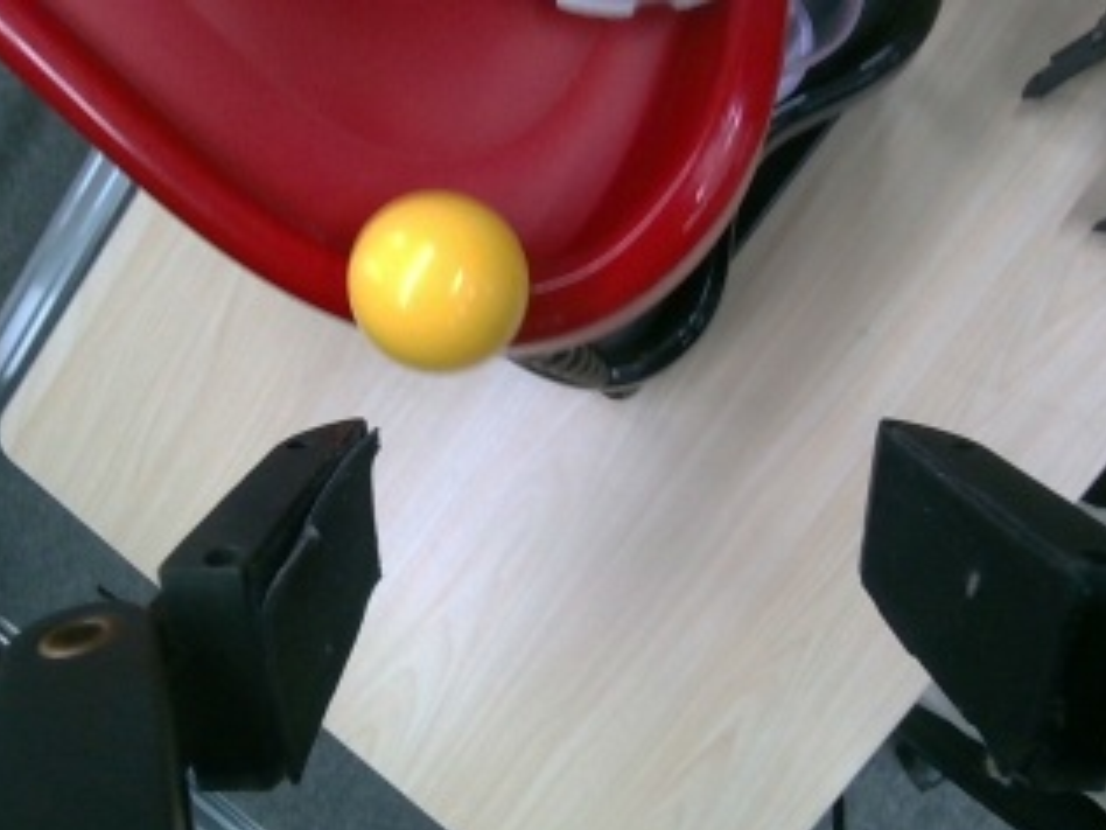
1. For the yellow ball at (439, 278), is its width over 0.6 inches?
Yes
